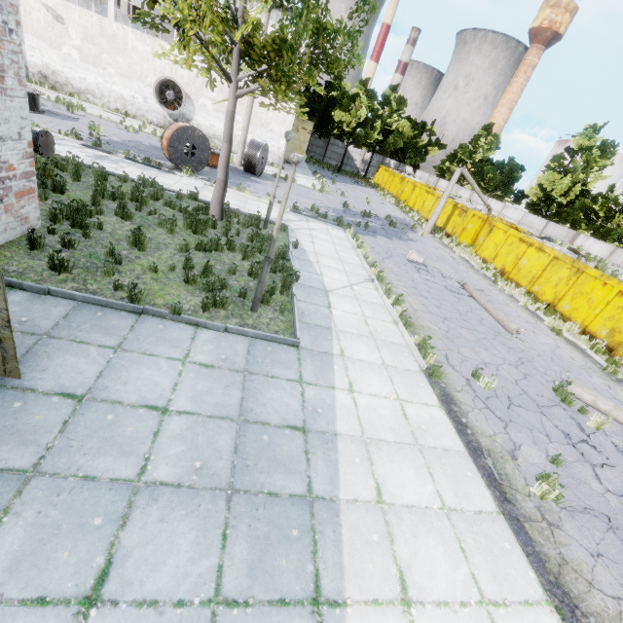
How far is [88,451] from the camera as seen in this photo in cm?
352

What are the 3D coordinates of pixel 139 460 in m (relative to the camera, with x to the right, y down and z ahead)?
(-1.99, 1.73, 3.61)

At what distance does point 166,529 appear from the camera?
315 cm

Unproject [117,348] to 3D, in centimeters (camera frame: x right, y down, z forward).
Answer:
(-303, 59, 486)

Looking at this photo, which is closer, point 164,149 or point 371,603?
point 371,603

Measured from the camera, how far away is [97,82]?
2225 cm

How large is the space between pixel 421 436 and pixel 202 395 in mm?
3744

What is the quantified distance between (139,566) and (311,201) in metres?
19.1

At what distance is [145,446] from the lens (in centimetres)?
377

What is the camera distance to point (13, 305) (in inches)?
194

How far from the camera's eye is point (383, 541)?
3734mm

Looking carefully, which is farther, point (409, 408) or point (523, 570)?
point (409, 408)

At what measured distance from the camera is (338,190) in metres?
27.7

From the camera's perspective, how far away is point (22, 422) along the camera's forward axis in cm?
354

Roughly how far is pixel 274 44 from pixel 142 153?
1002 cm

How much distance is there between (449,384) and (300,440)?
4.19m

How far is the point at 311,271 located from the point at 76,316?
640 cm

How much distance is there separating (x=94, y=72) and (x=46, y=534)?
29786mm

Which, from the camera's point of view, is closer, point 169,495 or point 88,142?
point 169,495

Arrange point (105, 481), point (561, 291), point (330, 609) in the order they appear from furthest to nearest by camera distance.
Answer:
point (561, 291)
point (105, 481)
point (330, 609)

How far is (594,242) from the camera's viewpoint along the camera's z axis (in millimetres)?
21328

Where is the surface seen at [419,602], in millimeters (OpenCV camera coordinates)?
(1151, 3110, 3334)

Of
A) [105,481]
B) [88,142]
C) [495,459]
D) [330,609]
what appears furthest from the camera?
[88,142]
